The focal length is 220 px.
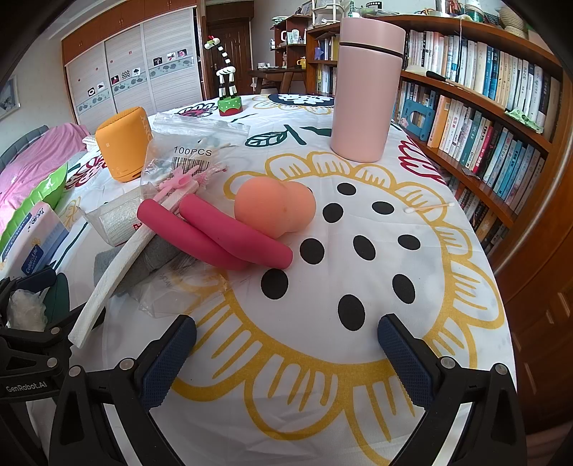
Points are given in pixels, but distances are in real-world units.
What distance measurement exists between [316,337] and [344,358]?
19 millimetres

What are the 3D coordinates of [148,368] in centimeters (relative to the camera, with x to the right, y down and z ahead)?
(-5.2, 4.3, 6.2)

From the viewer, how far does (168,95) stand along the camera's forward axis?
7.710ft

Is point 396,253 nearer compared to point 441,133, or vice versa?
point 396,253

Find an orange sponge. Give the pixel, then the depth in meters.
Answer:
[275,208], 0.116 meters

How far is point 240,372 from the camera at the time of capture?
9.6cm

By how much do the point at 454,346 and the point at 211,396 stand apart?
0.14 m

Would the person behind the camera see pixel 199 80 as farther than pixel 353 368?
Yes

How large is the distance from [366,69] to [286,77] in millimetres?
1605

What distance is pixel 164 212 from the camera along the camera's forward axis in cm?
11.0

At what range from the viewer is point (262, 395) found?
0.09 m

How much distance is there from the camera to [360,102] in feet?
0.55

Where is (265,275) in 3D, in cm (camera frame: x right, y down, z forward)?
(-1.3, 1.4, 13.1)

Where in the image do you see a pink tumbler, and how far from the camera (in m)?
(365, 89), 0.155 m

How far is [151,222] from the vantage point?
10.8 centimetres

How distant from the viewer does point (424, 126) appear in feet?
1.96

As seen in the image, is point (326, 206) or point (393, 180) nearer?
point (326, 206)

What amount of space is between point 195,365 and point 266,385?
39 mm

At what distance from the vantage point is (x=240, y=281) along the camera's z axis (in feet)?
0.42
